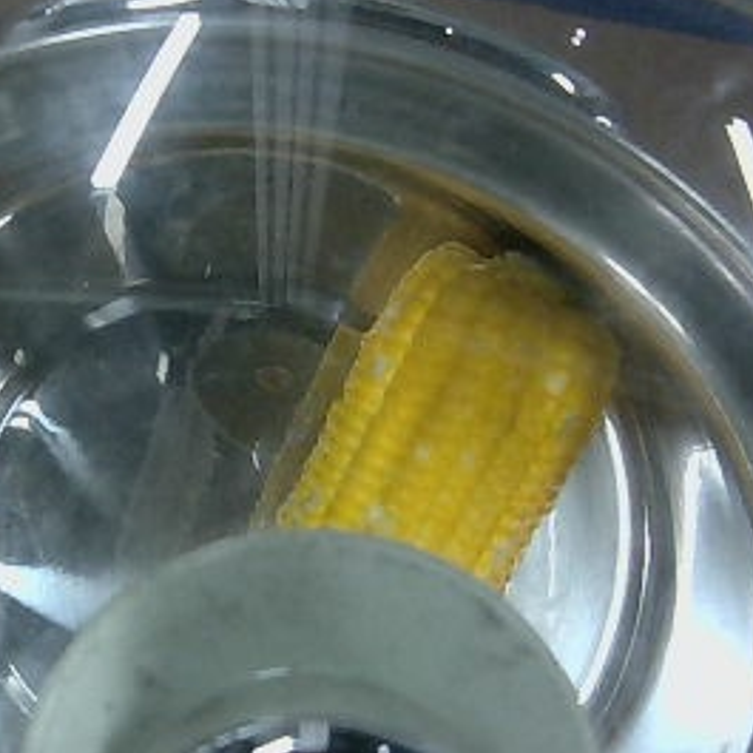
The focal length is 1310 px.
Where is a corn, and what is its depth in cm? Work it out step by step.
Pixel: (464, 416)
Edge pixels: (354, 367), (567, 476)
Span in the image = √((567 - 354)² + (476 - 367)²) = 239 px
True span ≈ 4.8 cm
Depth = focal length · true span / span in the image = 1310 · 4.8 / 239 = 26.3 cm
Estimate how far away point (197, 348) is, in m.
0.285
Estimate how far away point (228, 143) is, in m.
0.216
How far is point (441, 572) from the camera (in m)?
0.159
